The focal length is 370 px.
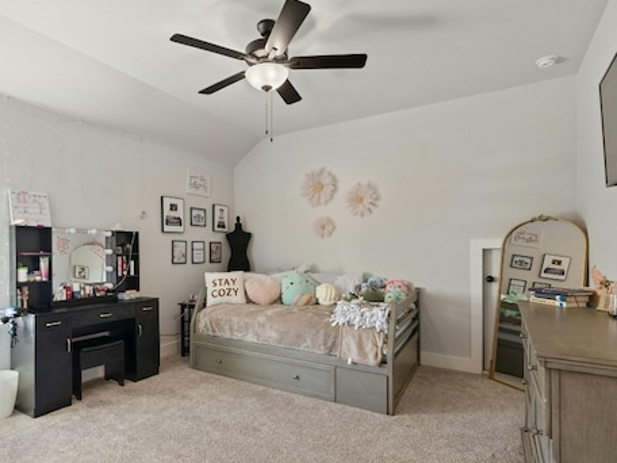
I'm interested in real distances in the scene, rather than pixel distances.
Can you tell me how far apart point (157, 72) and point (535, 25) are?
9.01 feet

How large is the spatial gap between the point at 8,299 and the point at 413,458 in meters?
3.18

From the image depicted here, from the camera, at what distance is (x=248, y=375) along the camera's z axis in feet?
11.0

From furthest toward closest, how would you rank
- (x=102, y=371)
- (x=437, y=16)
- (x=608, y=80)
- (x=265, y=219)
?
(x=265, y=219)
(x=102, y=371)
(x=437, y=16)
(x=608, y=80)

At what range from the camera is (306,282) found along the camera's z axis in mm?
4114

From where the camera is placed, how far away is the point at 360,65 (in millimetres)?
2367

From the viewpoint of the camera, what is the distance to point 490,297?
387 cm

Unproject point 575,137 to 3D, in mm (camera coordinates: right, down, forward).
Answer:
(2273, -798, 3616)

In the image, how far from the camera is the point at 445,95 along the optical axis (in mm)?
3911

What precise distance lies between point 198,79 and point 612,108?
278 cm

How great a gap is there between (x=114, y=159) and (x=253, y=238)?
2077 mm

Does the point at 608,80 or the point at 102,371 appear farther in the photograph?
the point at 102,371

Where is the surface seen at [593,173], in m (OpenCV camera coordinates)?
(2.04, -0.40, 3.04)

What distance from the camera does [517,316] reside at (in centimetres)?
358

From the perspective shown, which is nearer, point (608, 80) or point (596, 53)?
point (608, 80)

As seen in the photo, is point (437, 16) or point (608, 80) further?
point (437, 16)

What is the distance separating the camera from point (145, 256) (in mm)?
3901

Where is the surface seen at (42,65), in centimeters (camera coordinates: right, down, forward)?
(-199, -124, 259)

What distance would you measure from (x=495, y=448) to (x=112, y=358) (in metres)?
2.96

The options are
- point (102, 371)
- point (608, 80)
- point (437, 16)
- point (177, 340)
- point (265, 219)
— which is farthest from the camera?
point (265, 219)

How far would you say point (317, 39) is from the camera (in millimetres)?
2721

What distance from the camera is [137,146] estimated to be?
3.87 m

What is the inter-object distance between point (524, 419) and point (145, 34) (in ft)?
12.2
